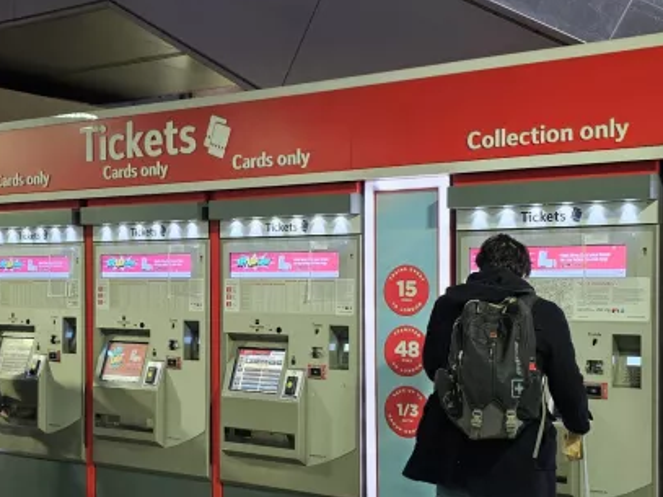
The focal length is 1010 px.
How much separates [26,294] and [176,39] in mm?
2546

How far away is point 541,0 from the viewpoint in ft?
23.8

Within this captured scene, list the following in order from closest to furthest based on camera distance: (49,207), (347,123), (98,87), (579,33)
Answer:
(347,123) < (49,207) < (579,33) < (98,87)

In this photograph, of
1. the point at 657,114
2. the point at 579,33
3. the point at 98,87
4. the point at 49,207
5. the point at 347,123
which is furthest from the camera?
the point at 98,87

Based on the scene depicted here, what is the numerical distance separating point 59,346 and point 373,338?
2.10 metres

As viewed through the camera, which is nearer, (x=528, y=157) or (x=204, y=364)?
(x=528, y=157)

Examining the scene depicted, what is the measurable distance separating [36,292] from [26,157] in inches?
32.8

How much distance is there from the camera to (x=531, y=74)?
4457 millimetres

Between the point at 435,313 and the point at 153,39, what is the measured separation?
18.1ft

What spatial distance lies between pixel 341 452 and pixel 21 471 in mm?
2326

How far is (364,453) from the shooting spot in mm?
4917

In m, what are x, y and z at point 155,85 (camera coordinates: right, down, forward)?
(-1.93, -1.77, 10.96)

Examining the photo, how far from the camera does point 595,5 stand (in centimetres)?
738

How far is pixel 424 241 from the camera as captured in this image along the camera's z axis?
15.8ft

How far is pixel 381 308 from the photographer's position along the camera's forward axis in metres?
4.90

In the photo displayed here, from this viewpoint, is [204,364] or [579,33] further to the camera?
[579,33]

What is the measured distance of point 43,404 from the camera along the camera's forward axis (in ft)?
19.3

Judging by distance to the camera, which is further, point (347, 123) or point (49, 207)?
point (49, 207)

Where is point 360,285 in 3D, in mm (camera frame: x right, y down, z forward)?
(138, 185, 4954)

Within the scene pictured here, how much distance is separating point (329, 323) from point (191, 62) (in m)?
5.14

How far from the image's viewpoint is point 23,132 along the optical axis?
610 cm

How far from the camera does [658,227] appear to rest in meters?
4.27

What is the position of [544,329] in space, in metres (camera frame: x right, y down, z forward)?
(0.76, 0.30, 3.72)
